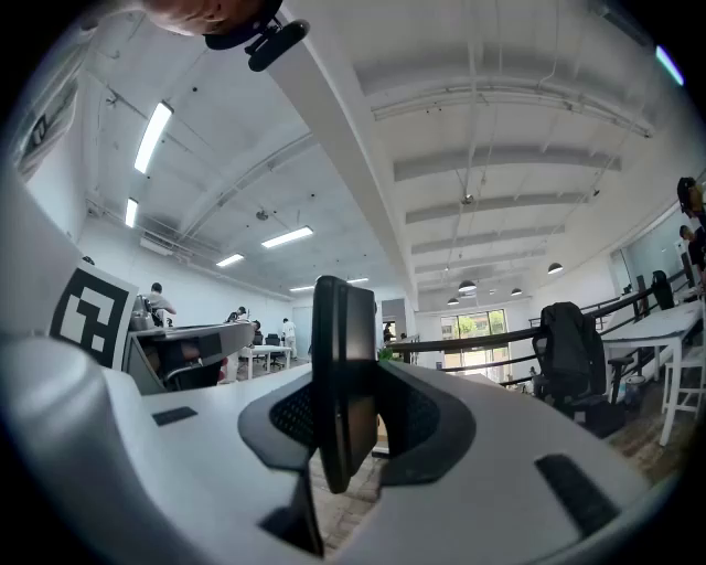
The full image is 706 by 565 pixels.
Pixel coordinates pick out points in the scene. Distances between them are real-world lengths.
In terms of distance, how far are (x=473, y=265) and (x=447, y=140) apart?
513.6 cm

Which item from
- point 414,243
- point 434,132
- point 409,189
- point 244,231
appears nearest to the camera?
point 434,132

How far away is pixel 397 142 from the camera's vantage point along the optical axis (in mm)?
2121

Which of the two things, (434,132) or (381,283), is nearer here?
(434,132)

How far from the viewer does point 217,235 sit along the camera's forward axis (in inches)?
159.17

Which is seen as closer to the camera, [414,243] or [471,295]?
[414,243]

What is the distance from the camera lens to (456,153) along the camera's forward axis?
7.093ft

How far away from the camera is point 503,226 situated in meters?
3.940

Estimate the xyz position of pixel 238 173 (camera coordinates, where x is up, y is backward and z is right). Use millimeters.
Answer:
(1858, -2245, -2031)

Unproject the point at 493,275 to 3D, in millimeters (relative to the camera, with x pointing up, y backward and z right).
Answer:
(245, -6041, 5958)

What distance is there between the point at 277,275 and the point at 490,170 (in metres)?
7.802

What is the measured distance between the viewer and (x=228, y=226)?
377.9 cm

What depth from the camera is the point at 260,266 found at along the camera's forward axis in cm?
638.0

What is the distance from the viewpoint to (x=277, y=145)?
192.3cm

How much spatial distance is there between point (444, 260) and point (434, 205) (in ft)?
10.043

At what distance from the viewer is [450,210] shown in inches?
142.00

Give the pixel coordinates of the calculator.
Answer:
(339, 354)

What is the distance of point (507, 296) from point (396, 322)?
551.2cm
